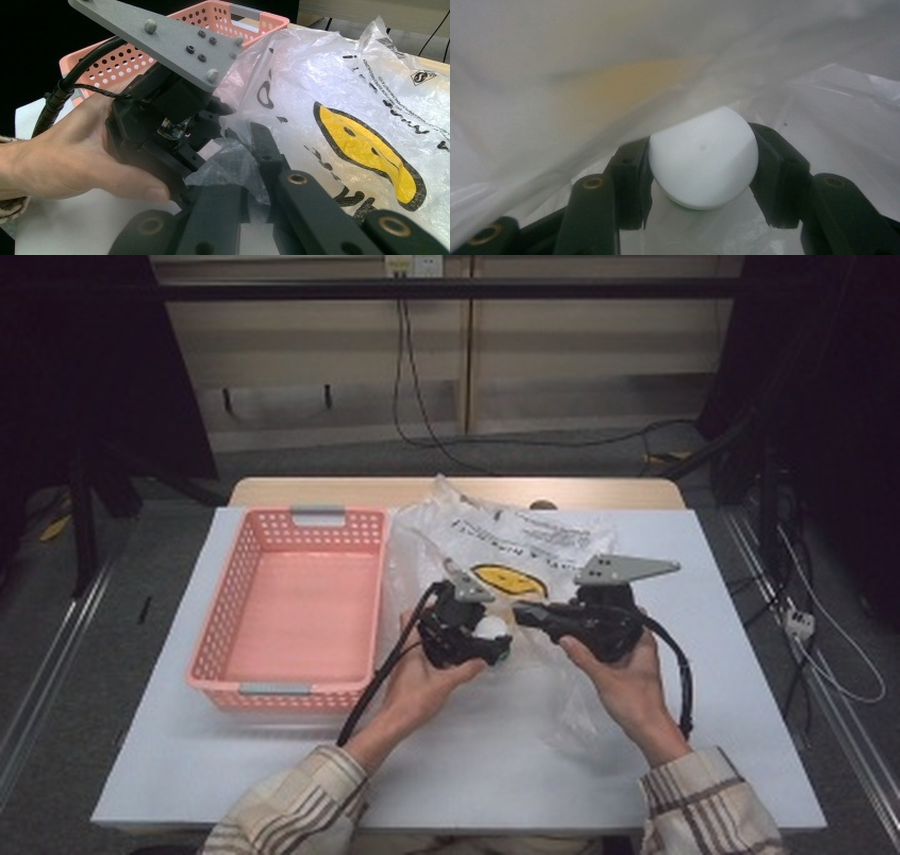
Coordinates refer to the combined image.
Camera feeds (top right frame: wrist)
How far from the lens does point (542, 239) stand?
0.201 feet

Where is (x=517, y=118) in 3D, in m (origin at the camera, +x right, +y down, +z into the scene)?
(-0.104, -0.006, 0.158)

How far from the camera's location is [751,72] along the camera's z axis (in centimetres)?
18.3

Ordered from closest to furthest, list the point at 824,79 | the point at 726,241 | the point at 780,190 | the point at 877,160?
the point at 780,190, the point at 726,241, the point at 877,160, the point at 824,79

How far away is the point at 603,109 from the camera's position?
0.160 meters

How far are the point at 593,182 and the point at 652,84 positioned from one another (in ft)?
0.372

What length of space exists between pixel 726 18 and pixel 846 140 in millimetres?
133

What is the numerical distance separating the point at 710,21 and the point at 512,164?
0.178 meters

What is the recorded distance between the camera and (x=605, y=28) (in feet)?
0.614

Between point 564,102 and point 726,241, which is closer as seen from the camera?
point 726,241

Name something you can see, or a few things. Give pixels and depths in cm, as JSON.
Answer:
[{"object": "bag", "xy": [608, 66], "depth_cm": 18.1}]

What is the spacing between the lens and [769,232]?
0.416 ft

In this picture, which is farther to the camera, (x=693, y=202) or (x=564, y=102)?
(x=564, y=102)

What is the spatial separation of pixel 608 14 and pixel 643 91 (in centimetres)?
7.5

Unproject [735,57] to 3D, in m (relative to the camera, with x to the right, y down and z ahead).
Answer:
(0.048, -0.055, 0.188)

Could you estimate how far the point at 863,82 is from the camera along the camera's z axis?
0.621 feet

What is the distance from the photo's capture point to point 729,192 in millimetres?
75

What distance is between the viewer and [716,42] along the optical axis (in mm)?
196
